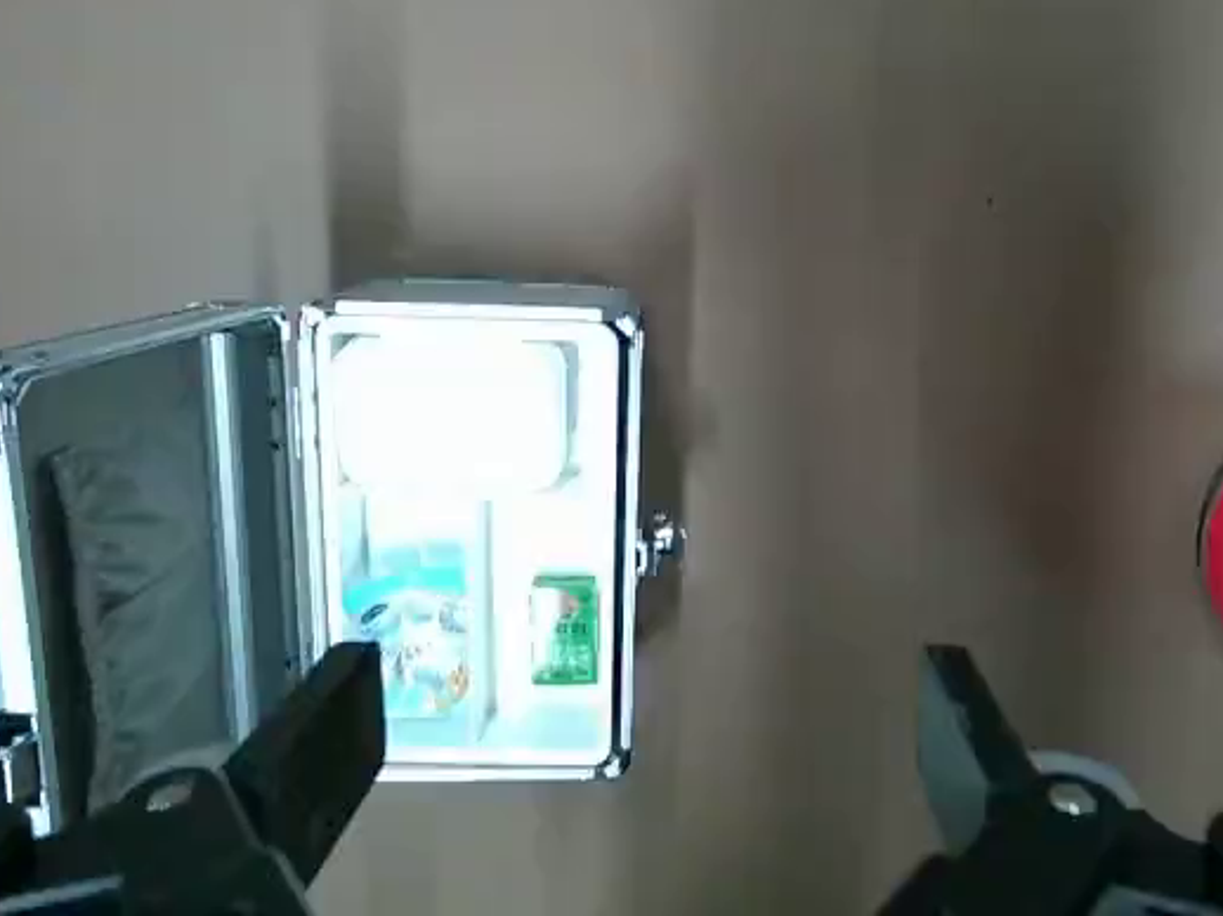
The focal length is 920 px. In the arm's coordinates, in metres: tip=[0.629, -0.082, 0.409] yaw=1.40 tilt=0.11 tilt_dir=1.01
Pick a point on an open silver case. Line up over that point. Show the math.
Open silver case: at (478, 527)
Where the gripper would land: (634, 366)
Error right in the picture ~ -0.084 m
Error up in the picture ~ -0.091 m
Picture right, in the arm's axes = (cos(yaw), sin(yaw)) = (cos(1.40), sin(1.40)) = (0.170, 0.985)
Picture up, in the arm's axes = (-sin(yaw), cos(yaw)) = (-0.985, 0.170)
Move = error right * picture right + error up * picture up = -0.084 * (0.170, 0.985) + (-0.091) * (-0.985, 0.170) = (0.075, -0.098) m
Goal = tip + move = (0.629, -0.082) + (0.075, -0.098) = (0.704, -0.180) m
Length of the move = sqrt(0.075**2 + (-0.098)**2) = 0.123 m
Lined up before the move (within 0.02 m)? 0.123 >= 0.02, so no
